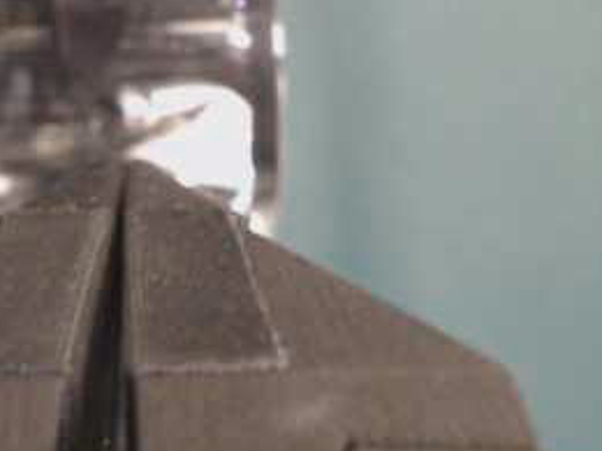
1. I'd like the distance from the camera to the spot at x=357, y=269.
About 39.7 centimetres.
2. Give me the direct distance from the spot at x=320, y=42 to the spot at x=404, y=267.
Roughly 7.2 centimetres.
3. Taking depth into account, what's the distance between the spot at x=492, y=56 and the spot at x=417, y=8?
Estimated: 2.6 centimetres.
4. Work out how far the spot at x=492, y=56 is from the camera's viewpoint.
It's about 42.9 centimetres away.
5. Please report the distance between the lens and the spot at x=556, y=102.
Approximately 42.5 centimetres.
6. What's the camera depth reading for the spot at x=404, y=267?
The camera is 39.8 centimetres from the spot at x=404, y=267.
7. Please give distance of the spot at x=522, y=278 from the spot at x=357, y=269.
About 4.3 centimetres, straight-line.
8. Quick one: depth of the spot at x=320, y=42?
Looks like 42.4 centimetres.
